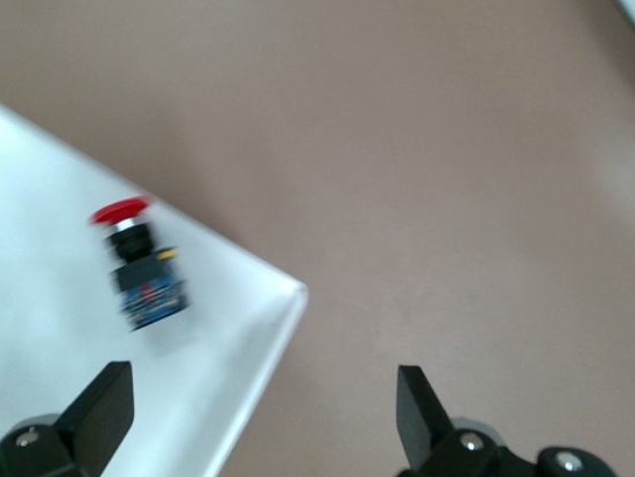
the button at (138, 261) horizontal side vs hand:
left
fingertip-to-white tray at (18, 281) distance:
24 cm
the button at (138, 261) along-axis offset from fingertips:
12 cm
